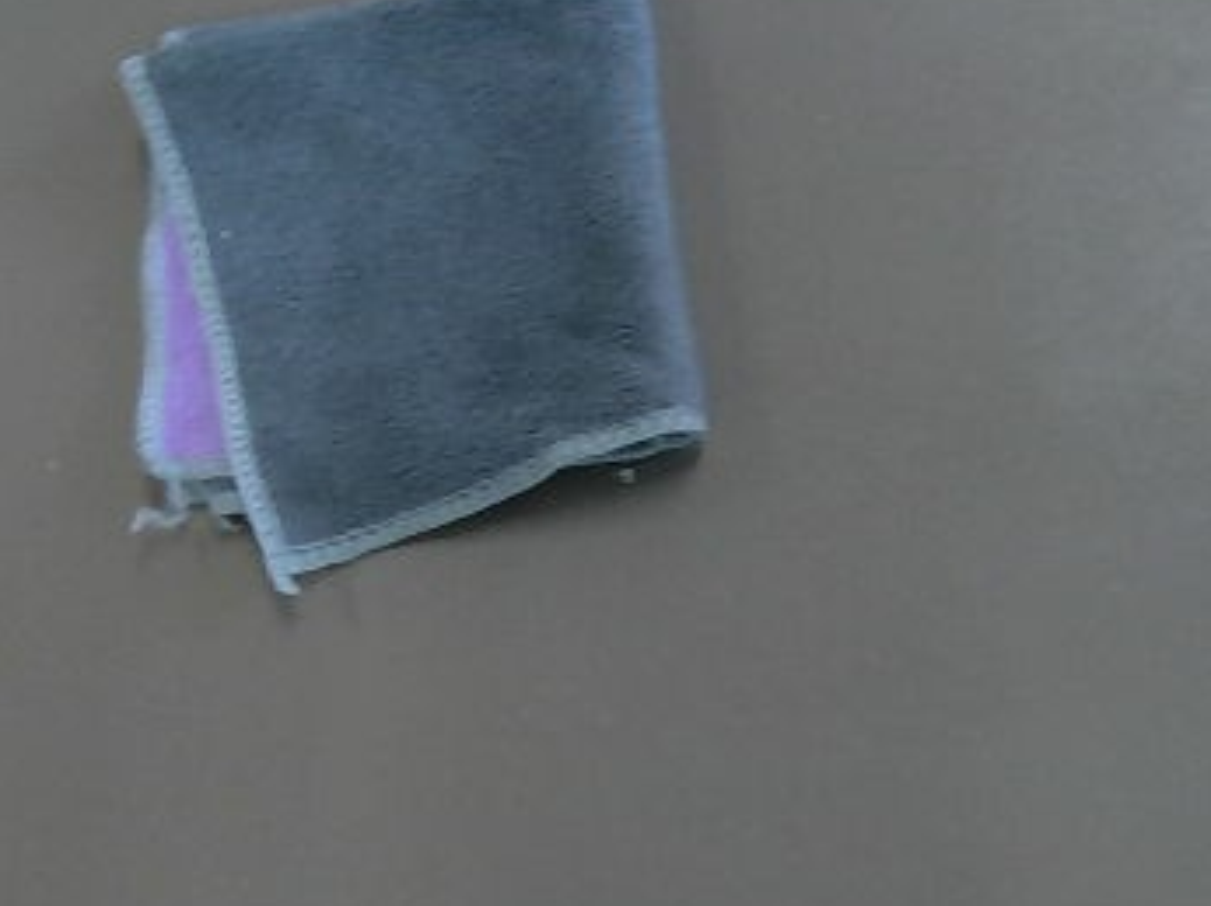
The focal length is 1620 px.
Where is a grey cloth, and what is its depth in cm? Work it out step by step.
Pixel: (411, 183)
Opposite edges: (204, 317), (665, 216)
Apparent size = sqrt((665 - 204)**2 + (317 - 216)**2) = 472 px
True size ~ 11.1 cm
Depth = focal length * true size / apparent size = 1620 * 11.1 / 472 = 38.1 cm
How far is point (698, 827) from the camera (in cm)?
35.1
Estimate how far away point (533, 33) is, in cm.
37.6
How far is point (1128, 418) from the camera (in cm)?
35.1
